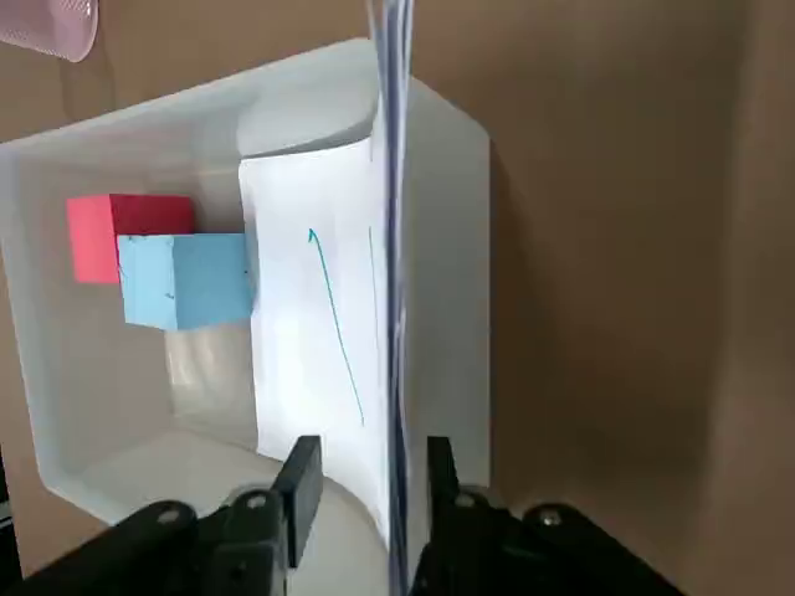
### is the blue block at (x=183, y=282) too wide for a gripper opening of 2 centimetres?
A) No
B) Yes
B

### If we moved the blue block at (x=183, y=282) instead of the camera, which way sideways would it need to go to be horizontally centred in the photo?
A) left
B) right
B

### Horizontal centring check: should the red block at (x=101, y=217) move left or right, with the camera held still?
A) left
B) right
B

